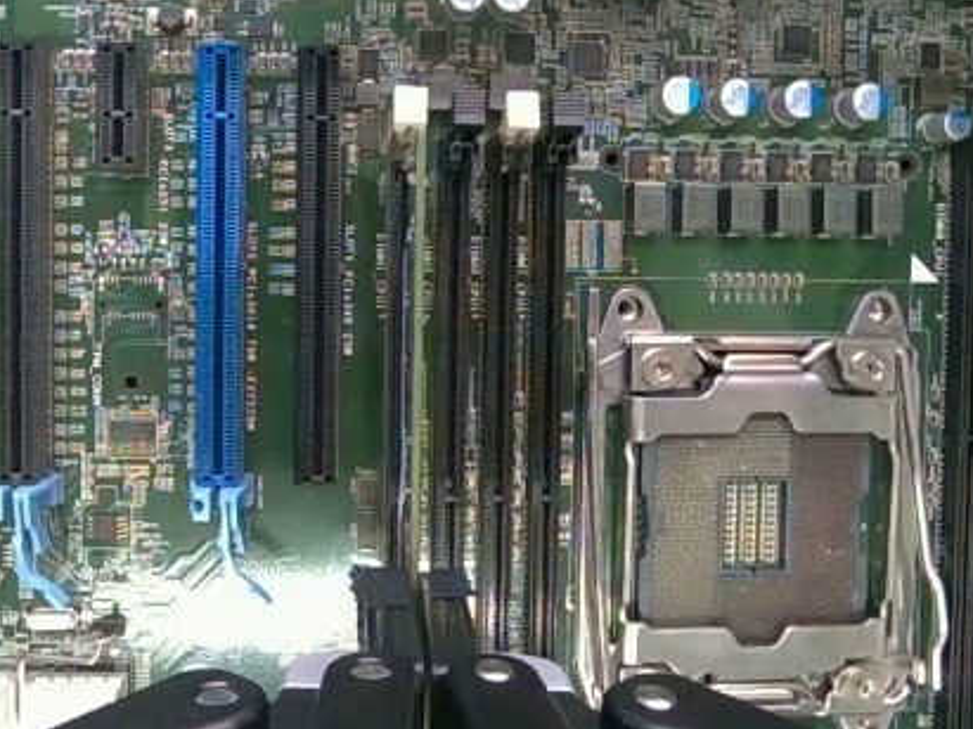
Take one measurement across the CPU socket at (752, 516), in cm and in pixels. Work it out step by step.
Actual span ≈ 7.9 cm
Edges: (577, 513), (929, 520)
Apparent span = √((929 − 577)² + (520 − 513)²) = 352 px
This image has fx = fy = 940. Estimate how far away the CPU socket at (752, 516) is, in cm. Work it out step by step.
Depth = focal length × actual span / apparent span = 940 × 7.9 / 352 = 21.1 cm
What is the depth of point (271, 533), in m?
0.20
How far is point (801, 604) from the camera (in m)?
0.20
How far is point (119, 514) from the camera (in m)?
0.20
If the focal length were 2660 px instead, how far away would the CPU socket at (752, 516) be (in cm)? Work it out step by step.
Depth = focal length × actual span / apparent span = 2660 × 7.9 / 352 = 59.7 cm
